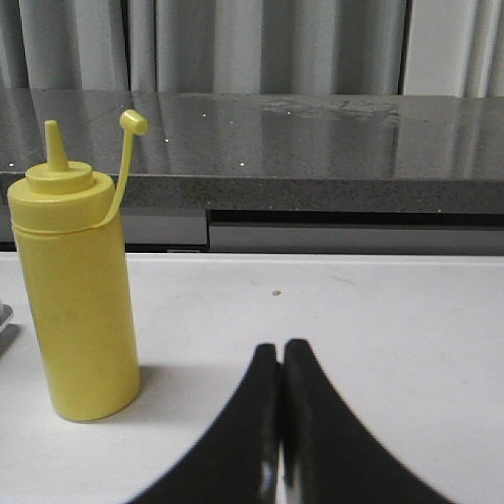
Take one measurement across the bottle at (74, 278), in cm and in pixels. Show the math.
Actual size ≈ 17.7 cm
Edge pixels: (70, 420), (78, 162)
Apparent size = √((78 − 70)² + (420 − 162)²) = 258 px
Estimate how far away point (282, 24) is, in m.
1.14
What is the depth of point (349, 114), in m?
0.93
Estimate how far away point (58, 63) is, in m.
1.15
